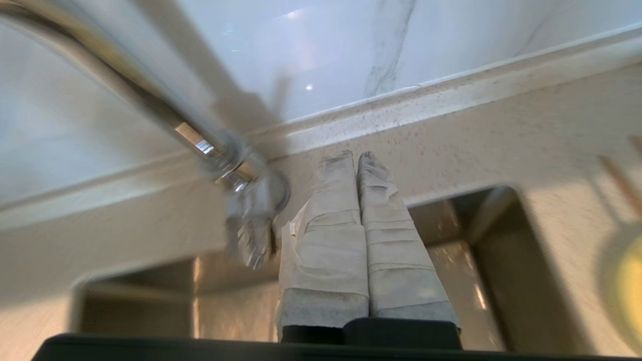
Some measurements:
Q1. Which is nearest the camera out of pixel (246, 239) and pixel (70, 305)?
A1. pixel (246, 239)

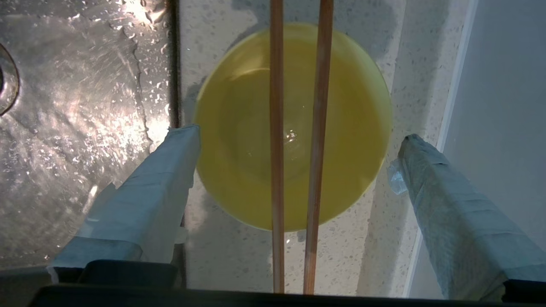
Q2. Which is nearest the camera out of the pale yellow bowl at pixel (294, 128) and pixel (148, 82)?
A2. pale yellow bowl at pixel (294, 128)

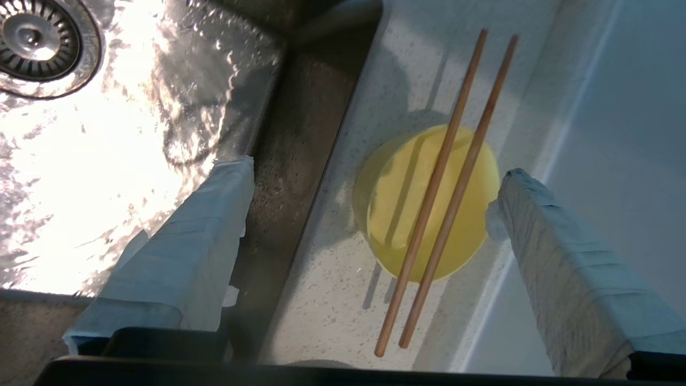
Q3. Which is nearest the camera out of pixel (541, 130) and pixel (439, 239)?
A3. pixel (439, 239)

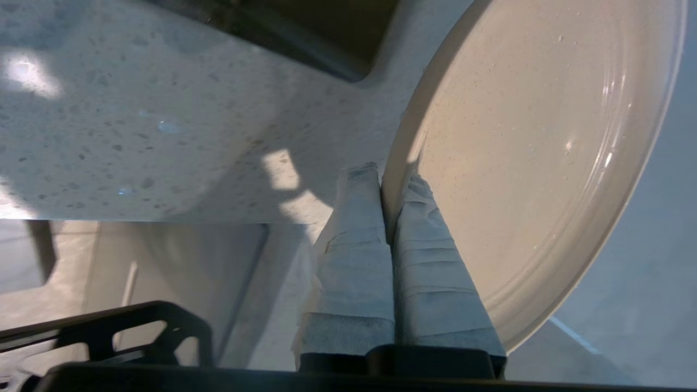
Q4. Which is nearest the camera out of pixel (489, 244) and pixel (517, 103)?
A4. pixel (517, 103)

